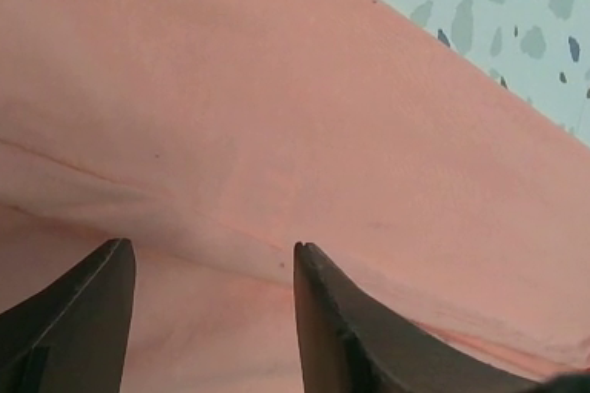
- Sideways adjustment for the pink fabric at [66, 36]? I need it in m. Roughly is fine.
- 0.04 m left
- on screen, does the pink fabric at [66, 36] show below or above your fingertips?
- Above
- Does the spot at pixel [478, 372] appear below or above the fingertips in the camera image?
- Below
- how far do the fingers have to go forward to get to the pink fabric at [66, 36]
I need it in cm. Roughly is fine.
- About 6 cm
